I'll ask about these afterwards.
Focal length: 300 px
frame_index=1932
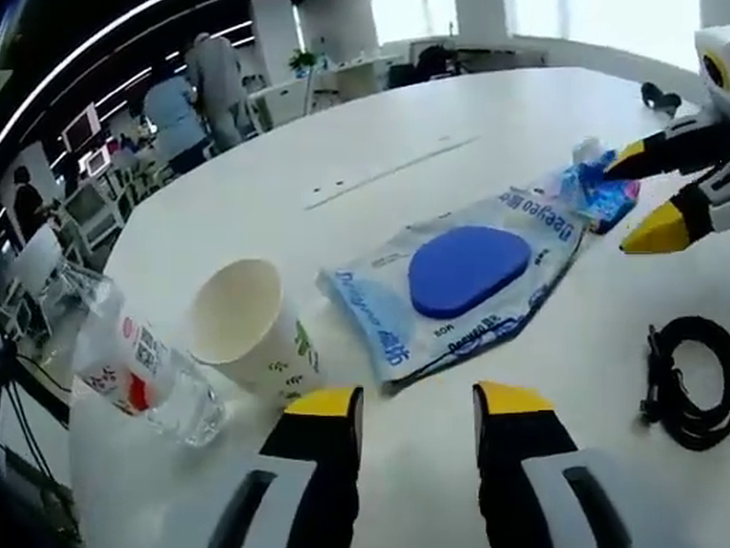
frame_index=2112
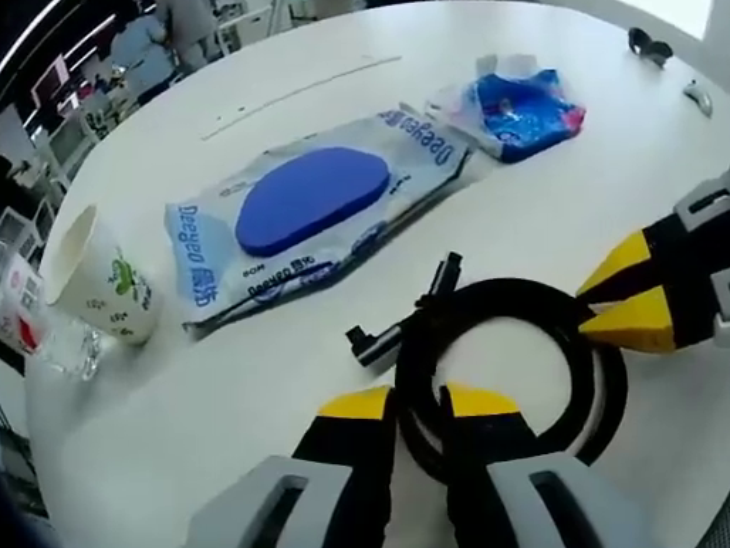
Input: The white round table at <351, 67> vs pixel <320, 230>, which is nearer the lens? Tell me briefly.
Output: The closer one is pixel <320, 230>.
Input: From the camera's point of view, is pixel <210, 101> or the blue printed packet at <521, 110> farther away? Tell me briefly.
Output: Pixel <210, 101> is further.
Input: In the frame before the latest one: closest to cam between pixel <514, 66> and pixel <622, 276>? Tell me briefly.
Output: It's pixel <622, 276>.
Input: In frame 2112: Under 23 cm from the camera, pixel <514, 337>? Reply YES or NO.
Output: YES.
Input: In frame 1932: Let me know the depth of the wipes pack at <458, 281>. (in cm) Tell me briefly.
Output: The wipes pack at <458, 281> sits about 21.5 cm away.
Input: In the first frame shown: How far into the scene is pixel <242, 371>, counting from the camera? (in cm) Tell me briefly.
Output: Somewhere near 13.5 cm.
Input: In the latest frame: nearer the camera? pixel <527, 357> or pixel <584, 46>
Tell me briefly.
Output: I'd say pixel <527, 357>.
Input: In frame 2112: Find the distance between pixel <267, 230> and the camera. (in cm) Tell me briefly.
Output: It's 18.1 cm away.
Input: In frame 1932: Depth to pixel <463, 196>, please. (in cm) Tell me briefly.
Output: That's 31.7 cm.
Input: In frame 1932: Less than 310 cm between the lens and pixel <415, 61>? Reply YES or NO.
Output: YES.
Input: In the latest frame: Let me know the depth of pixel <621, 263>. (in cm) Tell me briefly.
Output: Approximately 10.1 cm.
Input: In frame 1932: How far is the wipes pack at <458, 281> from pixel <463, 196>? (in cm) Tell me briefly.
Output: That's roughly 14.5 cm.
